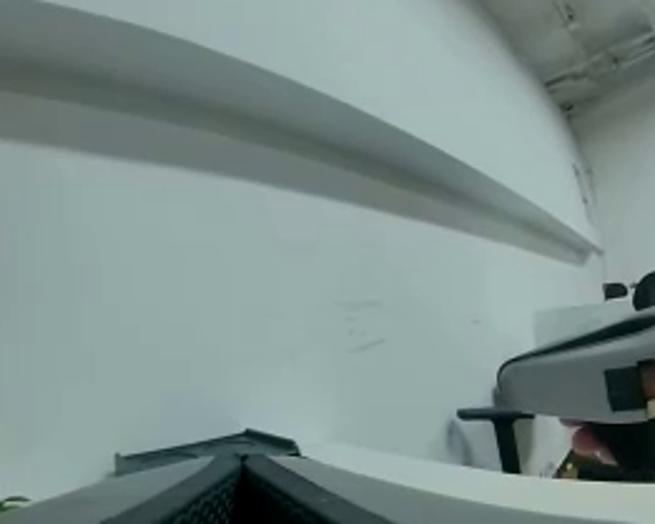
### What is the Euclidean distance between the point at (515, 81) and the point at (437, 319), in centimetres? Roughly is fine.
209 cm

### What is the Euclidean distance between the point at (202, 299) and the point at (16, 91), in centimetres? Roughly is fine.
51 cm

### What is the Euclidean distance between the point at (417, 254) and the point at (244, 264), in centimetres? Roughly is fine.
66 cm

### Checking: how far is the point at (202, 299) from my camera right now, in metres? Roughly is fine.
0.66 m

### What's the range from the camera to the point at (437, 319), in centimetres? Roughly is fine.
122 cm

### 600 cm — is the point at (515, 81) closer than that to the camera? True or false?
true

